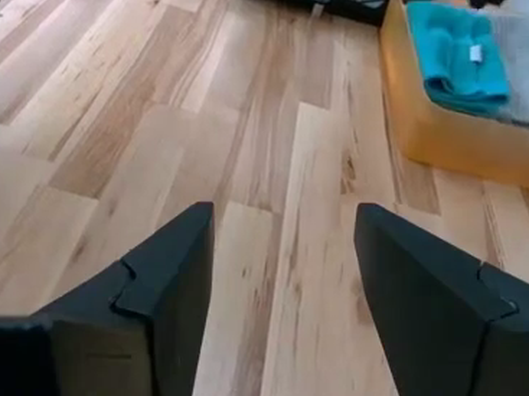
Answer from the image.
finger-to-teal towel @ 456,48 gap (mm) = 426
